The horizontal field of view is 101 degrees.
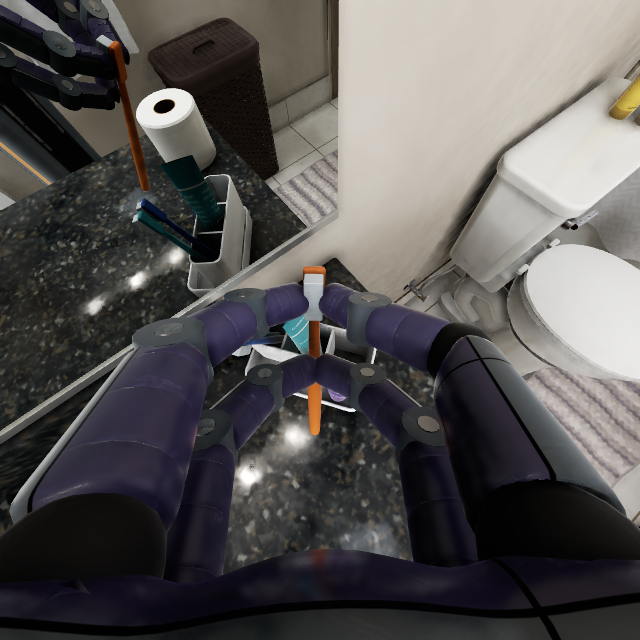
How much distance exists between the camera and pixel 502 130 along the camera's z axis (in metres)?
0.515

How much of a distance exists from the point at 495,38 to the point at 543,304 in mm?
714

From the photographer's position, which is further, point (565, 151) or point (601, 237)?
point (601, 237)

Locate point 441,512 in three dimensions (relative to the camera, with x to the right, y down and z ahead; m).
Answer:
(0.036, 0.057, 0.077)

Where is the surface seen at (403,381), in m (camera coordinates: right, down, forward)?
(0.123, 0.091, 0.387)

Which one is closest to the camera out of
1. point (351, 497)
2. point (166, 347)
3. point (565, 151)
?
point (166, 347)

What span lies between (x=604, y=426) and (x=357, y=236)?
1.376 metres

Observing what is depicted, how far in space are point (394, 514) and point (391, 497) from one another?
0.018 meters

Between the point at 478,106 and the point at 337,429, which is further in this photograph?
the point at 478,106

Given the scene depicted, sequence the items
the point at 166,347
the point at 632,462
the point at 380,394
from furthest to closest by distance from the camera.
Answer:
the point at 632,462 → the point at 380,394 → the point at 166,347

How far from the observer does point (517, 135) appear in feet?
1.917

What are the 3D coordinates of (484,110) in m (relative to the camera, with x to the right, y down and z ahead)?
(0.261, -0.333, 0.417)

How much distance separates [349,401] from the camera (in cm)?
14.5

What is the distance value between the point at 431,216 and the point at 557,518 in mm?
697

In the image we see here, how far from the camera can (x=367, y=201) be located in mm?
404

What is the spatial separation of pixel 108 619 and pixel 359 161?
380mm

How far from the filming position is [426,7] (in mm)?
228

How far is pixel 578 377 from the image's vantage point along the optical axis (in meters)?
1.139

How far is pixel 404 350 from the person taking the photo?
0.317 ft

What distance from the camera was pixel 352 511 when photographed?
0.336 metres

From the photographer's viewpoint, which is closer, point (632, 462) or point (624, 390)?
point (632, 462)

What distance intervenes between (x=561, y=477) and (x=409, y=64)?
0.360 meters

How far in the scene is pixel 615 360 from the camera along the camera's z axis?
712 millimetres
